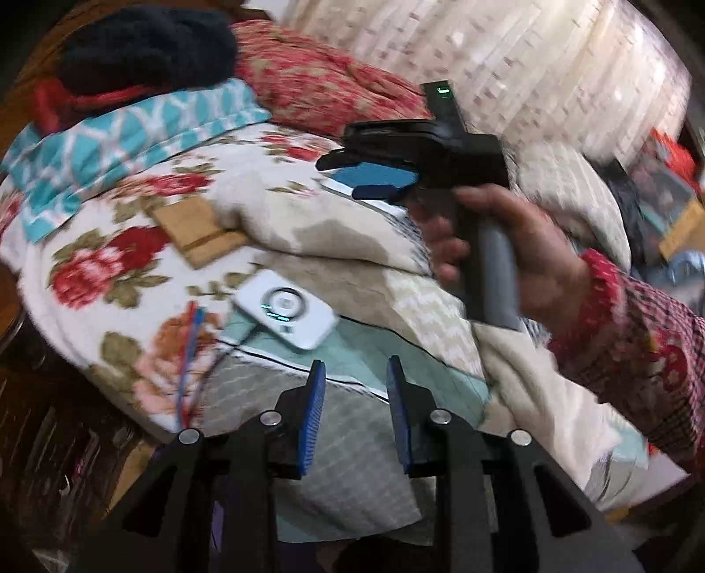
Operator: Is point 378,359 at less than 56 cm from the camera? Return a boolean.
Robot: true
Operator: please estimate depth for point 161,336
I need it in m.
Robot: Around 0.21 m.
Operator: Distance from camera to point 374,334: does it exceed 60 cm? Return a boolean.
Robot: false
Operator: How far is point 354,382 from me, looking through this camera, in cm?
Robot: About 24 cm.
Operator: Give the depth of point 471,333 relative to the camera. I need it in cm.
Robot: Maybe 35 cm.
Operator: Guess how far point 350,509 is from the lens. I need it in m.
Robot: Approximately 0.16 m.
